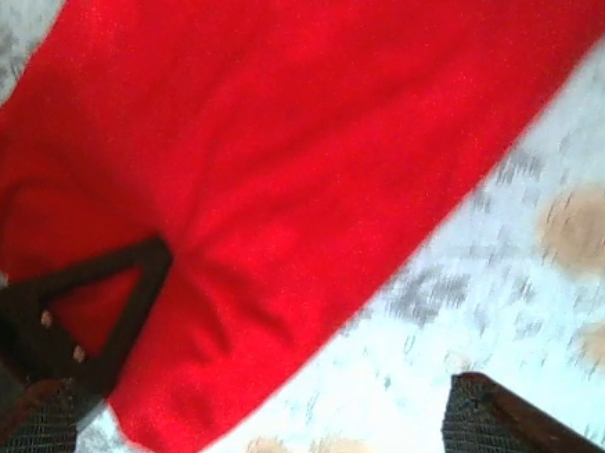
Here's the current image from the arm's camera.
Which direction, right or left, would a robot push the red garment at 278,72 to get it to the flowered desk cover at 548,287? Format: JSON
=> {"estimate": "right"}
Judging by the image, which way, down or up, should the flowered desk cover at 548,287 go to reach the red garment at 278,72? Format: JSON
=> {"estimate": "up"}
